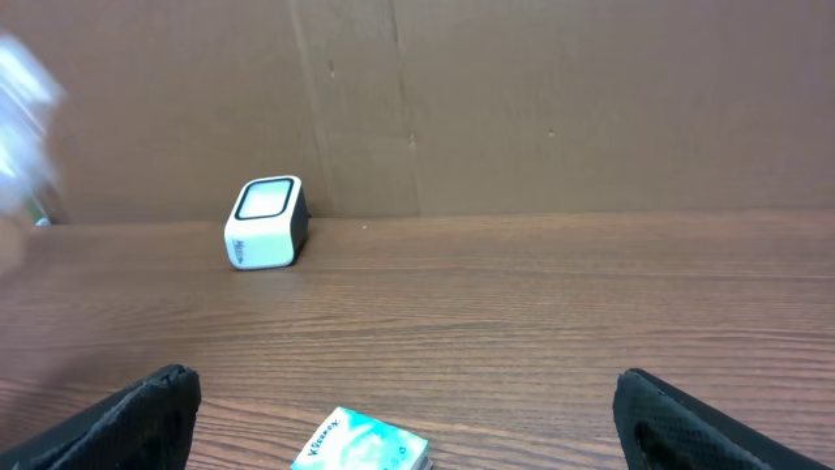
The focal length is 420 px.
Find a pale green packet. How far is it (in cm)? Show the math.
Position in the image: (355, 443)
Edge pixels: (311, 438), (424, 438)
Size in pixels = 424 - 311 = 113 px
True size ≈ 7.5 cm
Distance = focal length · true size / size in pixels = 420 · 7.5 / 113 = 27.9 cm
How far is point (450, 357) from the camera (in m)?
0.37
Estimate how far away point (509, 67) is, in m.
0.53
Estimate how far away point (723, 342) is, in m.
0.34
